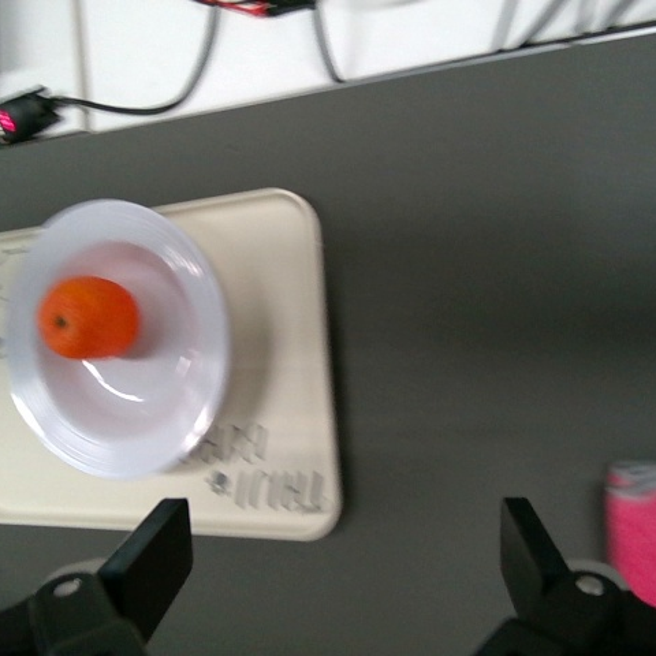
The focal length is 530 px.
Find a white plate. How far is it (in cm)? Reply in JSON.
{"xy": [122, 417], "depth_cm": 46.2}
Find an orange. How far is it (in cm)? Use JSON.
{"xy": [88, 315], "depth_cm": 40.2}
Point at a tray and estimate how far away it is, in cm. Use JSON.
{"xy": [261, 477], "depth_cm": 42.4}
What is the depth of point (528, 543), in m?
0.121
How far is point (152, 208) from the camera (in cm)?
43.7
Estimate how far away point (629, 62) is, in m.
0.338
